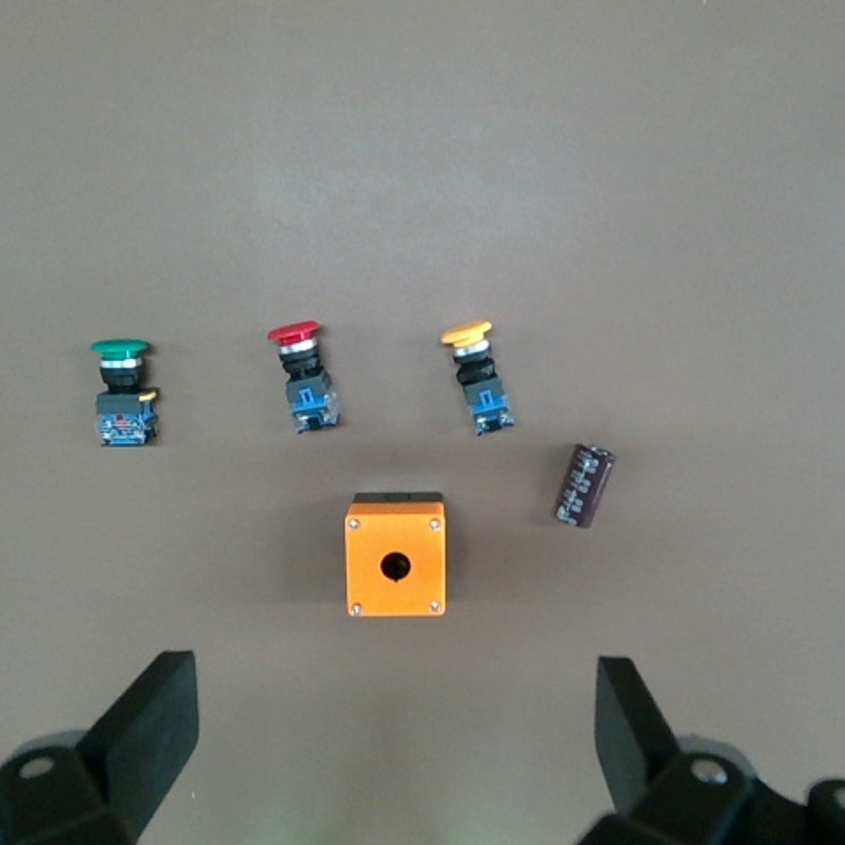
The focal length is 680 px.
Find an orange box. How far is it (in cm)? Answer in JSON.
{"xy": [395, 529], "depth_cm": 49.4}
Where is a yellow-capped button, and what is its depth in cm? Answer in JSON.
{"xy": [462, 335], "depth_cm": 49.4}
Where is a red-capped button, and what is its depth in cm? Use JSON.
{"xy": [296, 333], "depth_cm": 49.2}
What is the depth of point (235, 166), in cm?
50.3
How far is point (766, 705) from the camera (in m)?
0.60
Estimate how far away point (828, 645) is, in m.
0.59
